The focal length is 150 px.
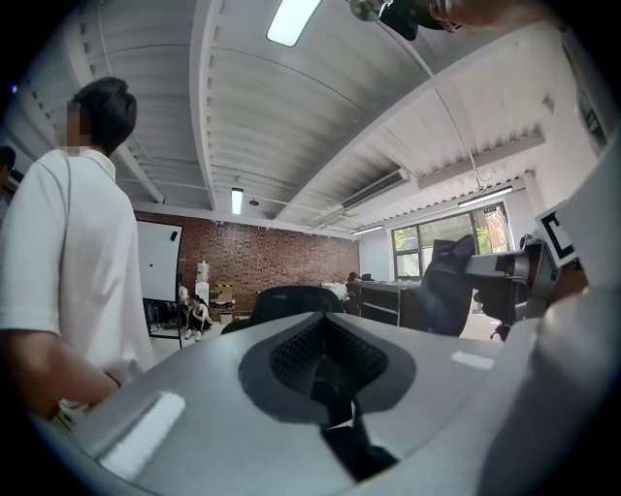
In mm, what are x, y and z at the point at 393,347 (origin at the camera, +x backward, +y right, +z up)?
(-58, 39, -51)

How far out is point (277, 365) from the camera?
61 millimetres

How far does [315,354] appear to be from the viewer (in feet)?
0.30

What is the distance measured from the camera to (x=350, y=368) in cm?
7.5

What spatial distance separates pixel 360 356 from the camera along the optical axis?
0.228 feet

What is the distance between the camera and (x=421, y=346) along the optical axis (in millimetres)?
53

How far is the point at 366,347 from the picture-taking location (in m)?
0.07

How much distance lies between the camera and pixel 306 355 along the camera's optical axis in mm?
82

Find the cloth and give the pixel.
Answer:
(444,291)

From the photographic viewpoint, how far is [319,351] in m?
0.10
